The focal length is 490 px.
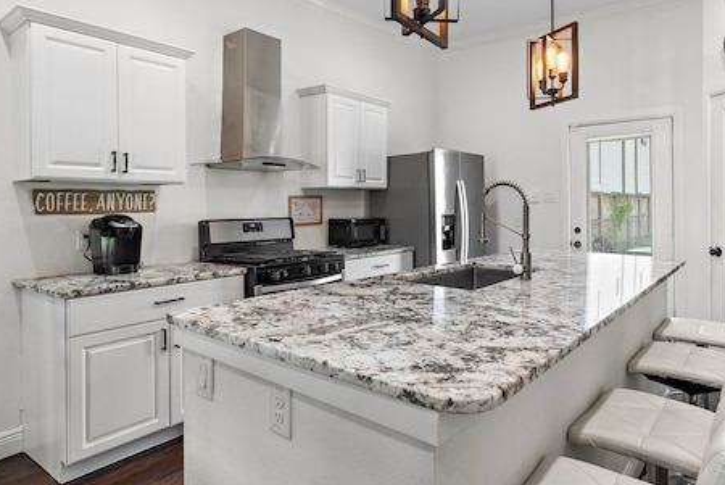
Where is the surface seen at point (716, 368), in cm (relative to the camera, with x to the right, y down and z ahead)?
(146, 52, 192)

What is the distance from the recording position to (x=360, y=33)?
4.59 metres

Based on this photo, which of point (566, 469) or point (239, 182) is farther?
point (239, 182)

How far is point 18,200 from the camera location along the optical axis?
2.75 metres

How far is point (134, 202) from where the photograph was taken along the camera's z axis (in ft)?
10.3

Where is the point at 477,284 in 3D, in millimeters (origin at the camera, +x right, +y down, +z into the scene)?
(607, 216, 2540)

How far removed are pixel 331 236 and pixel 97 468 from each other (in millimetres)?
2322

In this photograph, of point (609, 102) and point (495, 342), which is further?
point (609, 102)

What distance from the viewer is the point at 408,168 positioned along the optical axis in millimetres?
4361

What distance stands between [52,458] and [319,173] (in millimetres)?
2418

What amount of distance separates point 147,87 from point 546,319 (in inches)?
99.2

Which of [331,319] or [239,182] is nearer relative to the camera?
[331,319]

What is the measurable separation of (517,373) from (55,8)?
3112 mm

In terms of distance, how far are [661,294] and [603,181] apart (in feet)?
6.40

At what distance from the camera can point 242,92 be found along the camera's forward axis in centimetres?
338

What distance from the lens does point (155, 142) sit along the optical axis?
2937 mm

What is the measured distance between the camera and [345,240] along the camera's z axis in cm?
422

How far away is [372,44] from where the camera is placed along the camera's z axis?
473 centimetres

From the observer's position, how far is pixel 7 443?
109 inches

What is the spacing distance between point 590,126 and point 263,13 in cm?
304

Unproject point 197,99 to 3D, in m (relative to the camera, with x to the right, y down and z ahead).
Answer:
(-1.10, -0.98, 3.43)

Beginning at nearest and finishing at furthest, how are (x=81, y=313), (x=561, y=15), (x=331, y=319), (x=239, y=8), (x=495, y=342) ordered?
(x=495, y=342)
(x=331, y=319)
(x=81, y=313)
(x=239, y=8)
(x=561, y=15)

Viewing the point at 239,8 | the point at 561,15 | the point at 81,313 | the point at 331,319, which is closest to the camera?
the point at 331,319
